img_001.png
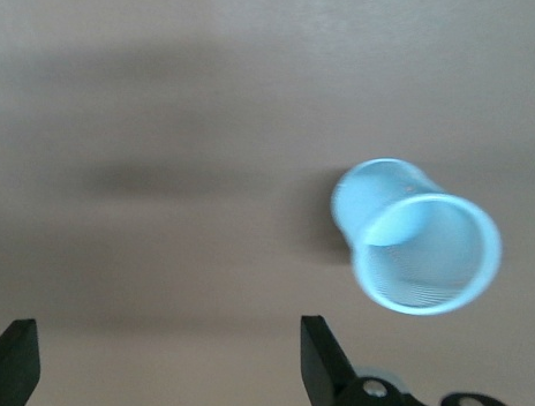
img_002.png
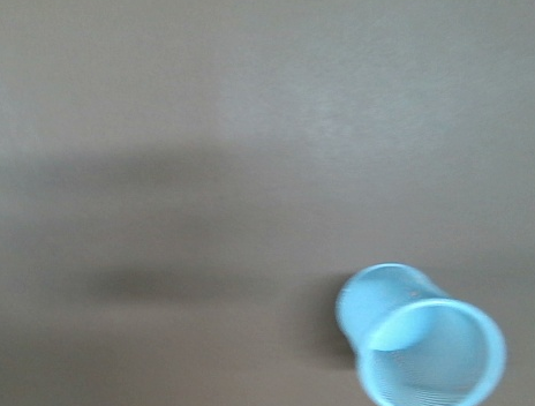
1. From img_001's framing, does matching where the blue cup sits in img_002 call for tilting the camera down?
No.
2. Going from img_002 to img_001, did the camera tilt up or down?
Down.
